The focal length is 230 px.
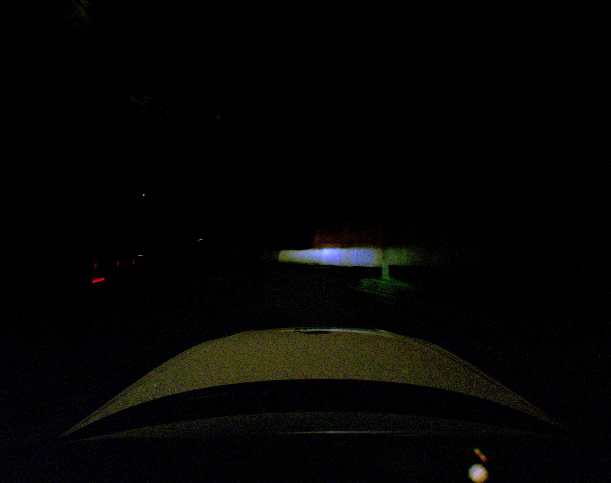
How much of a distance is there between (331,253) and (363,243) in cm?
343

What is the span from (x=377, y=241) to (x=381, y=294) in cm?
1088

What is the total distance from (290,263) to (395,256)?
446 inches

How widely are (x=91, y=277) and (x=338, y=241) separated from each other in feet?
56.0

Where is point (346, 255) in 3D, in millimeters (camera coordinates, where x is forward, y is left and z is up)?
(19203, -3076, -1288)

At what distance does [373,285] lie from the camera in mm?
7898

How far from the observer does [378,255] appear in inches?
677

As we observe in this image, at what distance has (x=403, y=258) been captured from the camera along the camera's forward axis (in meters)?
16.0

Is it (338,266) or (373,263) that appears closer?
(373,263)

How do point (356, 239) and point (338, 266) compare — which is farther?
point (338, 266)

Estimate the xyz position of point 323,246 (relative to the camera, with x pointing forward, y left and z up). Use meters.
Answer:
(21.36, -1.31, -0.62)

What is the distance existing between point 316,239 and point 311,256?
1.78m

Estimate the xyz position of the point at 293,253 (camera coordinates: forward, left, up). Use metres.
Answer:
(24.00, 1.74, -1.36)

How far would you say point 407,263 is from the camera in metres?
15.6

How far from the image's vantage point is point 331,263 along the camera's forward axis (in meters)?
20.9

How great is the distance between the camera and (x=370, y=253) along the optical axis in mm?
18148

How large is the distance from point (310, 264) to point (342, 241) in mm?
4247

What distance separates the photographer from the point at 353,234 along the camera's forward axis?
61.8 feet

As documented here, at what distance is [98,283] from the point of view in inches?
162

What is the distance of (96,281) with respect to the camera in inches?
159
